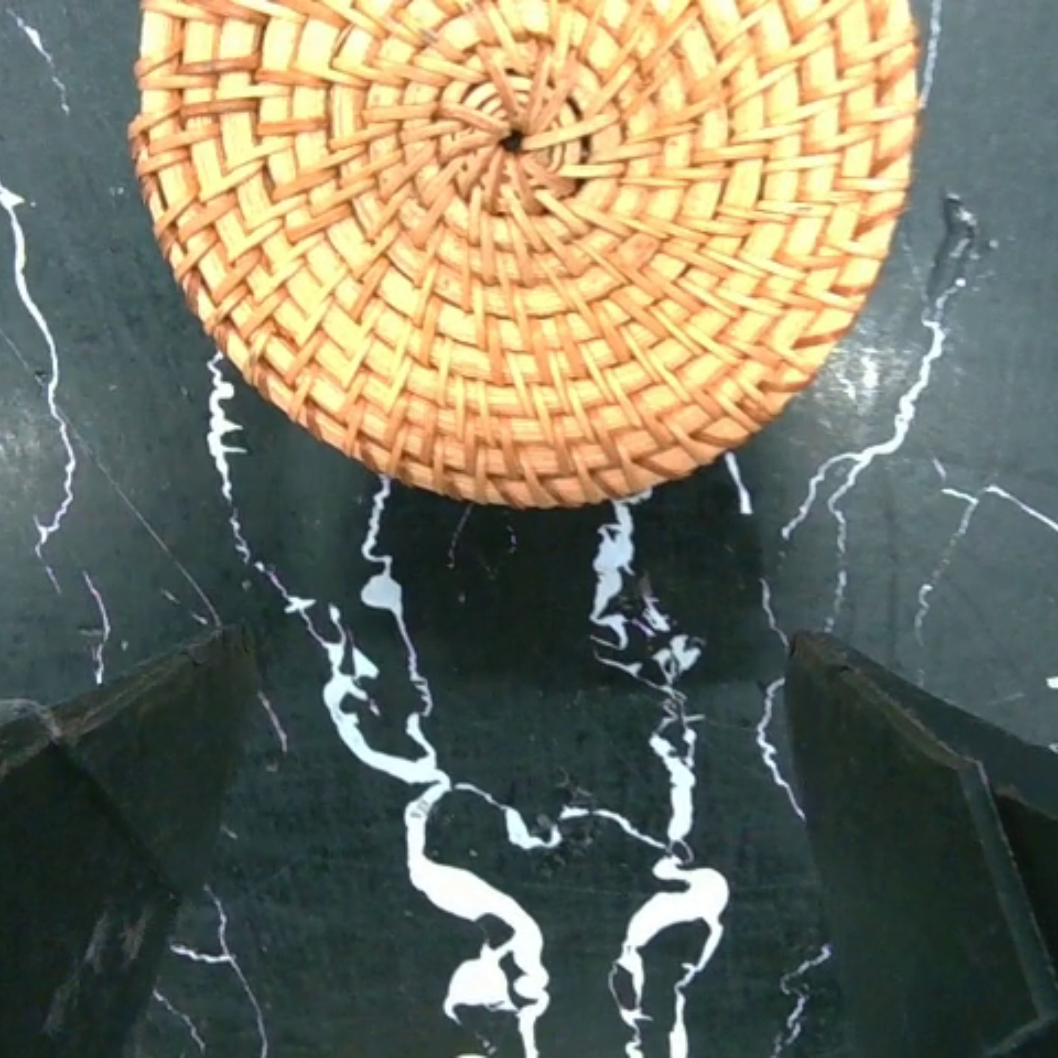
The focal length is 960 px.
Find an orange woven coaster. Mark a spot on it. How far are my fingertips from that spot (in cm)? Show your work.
Where the fingertips would meet: pixel (511, 652), depth ≈ 14.9 cm
Orange woven coaster: pixel (523, 210), depth ≈ 13.5 cm
Ahead = object depth - fingertip depth = 13.5 - 14.9 = -1.4 cm
Right of the fingertips ≈ 0.2 cm
Down from the fingertips ≈ -6.4 cm
Total distance = sqrt(ahead^2 + right^2 + down^2) = sqrt((-1.4)^2 + 0.2^2 + (-6.4)^2) = 6.6 cm
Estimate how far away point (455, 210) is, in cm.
13.5
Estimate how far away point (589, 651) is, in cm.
17.2
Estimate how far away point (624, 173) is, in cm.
13.3
